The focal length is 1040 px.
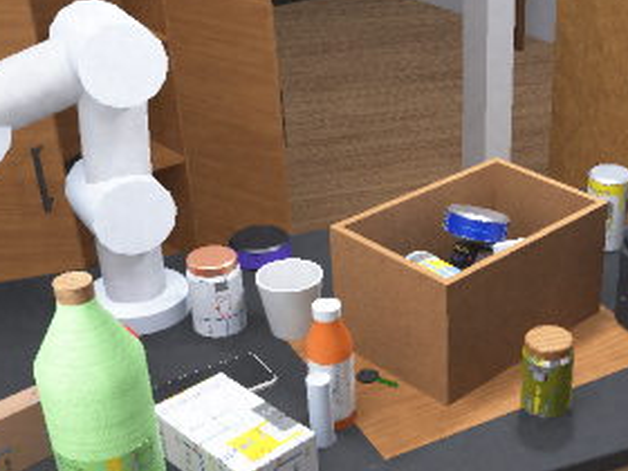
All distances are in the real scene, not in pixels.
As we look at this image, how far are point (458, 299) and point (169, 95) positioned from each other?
4.223ft

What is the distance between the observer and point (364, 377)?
51.23 inches

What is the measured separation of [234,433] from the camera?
3.727ft

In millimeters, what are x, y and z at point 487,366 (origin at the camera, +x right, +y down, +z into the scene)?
(210, 162, 1266)

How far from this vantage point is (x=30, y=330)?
1.46m

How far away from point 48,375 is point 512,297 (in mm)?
547

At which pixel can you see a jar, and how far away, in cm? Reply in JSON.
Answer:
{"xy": [216, 292], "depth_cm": 137.4}

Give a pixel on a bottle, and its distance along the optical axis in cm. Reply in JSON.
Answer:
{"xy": [106, 440], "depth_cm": 96.1}

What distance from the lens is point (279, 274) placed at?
4.659 ft

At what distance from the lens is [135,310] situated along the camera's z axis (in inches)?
55.93

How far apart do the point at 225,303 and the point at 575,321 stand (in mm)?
454

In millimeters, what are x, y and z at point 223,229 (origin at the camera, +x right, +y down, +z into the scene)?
(-187, -9, 2403)

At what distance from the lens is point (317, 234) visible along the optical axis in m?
1.65

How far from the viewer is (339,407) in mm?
1205

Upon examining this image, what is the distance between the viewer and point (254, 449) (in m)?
1.11

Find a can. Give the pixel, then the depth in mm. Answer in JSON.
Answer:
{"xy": [617, 196], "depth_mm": 1495}
